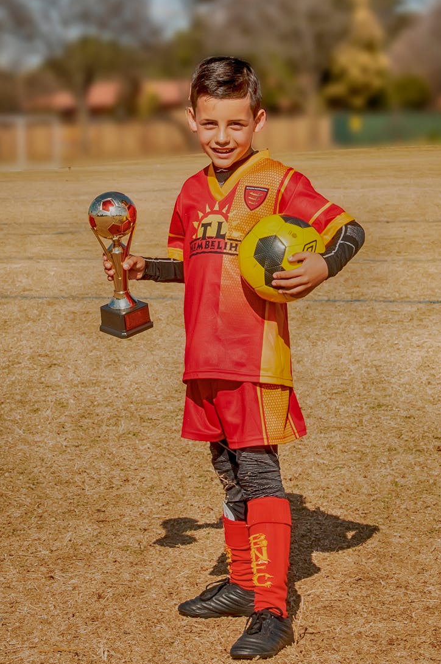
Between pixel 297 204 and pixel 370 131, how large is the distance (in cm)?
2313

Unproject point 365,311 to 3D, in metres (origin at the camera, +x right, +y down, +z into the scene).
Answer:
(1.40, -0.20, 8.62)

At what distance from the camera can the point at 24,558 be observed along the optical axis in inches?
168

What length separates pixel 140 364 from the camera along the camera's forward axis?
7202 mm

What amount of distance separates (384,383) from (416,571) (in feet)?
9.17

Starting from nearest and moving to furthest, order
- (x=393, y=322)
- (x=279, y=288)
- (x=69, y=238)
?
(x=279, y=288) → (x=393, y=322) → (x=69, y=238)

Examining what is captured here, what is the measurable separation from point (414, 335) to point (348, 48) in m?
14.3

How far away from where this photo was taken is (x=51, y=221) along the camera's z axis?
14.0 meters

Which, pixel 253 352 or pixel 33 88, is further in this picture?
pixel 33 88

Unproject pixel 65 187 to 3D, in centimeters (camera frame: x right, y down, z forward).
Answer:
(-320, -297, 1843)

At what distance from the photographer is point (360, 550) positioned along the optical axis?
14.0 feet

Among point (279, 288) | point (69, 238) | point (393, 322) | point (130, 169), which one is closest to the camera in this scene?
point (279, 288)

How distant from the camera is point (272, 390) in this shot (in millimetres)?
3399

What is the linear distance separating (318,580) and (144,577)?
0.78m

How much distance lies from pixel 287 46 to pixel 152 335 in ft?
59.0

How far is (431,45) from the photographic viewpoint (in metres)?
17.3

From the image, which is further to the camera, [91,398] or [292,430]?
[91,398]

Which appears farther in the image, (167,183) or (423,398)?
(167,183)

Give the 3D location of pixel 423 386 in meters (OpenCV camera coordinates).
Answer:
(1.51, 0.41, 6.66)

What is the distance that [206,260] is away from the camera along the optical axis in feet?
11.1

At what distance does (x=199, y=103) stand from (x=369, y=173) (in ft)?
54.9

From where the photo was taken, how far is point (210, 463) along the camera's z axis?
209 inches

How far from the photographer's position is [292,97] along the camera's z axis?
22.0 m
